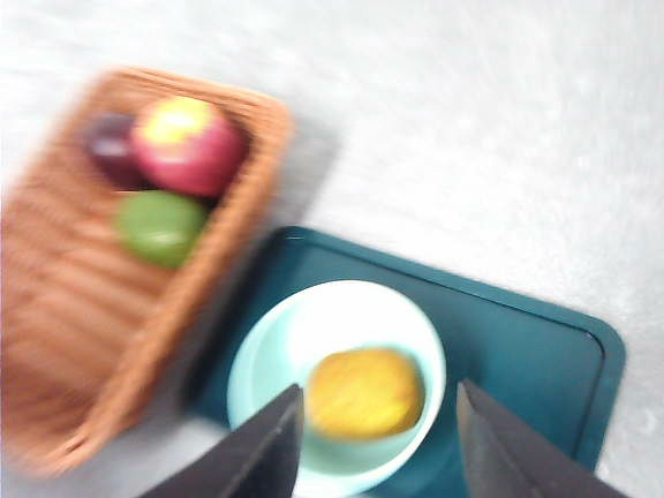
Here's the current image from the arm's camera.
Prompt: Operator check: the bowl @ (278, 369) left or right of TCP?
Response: Confirmed: left.

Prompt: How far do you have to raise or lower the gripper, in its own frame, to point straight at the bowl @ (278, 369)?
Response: It's 102mm down.

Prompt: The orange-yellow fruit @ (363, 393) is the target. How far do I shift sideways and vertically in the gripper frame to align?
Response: It's 9mm to the left and 99mm down.

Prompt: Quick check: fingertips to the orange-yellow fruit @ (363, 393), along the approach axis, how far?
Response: The orange-yellow fruit @ (363, 393): 149mm.

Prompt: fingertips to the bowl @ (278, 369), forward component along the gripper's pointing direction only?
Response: Roughly 180mm ahead of the tips.

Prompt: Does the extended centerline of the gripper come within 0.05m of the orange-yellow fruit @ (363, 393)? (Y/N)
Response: N

